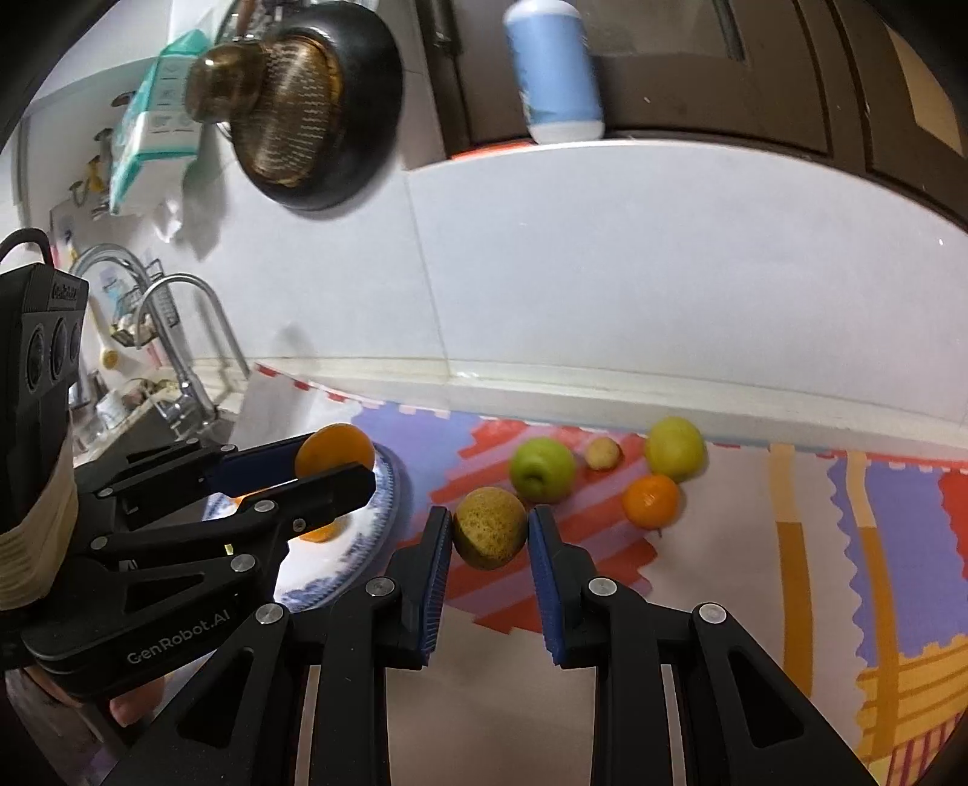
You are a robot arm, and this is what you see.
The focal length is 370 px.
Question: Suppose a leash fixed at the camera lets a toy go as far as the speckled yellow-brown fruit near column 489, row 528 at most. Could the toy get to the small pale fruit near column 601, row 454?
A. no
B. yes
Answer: A.

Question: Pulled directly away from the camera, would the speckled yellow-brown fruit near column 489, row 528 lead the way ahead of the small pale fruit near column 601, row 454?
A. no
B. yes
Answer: A.

